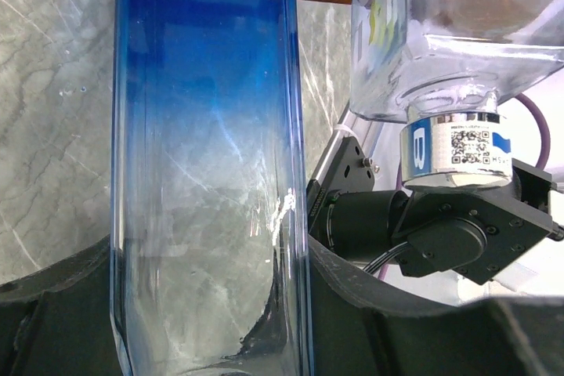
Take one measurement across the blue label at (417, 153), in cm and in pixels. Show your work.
Physical span ≈ 2.0 cm
Endpoints: (416, 121), (418, 175)
Apparent span = √((418 - 416)² + (175 - 121)²) = 54 px
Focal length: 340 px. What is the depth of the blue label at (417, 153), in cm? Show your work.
Depth = focal length · physical span / apparent span = 340 · 2.0 / 54 = 12.6 cm
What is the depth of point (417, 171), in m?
0.121
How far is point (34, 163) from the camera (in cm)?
15.3
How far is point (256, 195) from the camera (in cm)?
10.5
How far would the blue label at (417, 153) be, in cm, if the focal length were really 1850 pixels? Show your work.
Depth = focal length · physical span / apparent span = 1850 · 2.0 / 54 = 68.5 cm
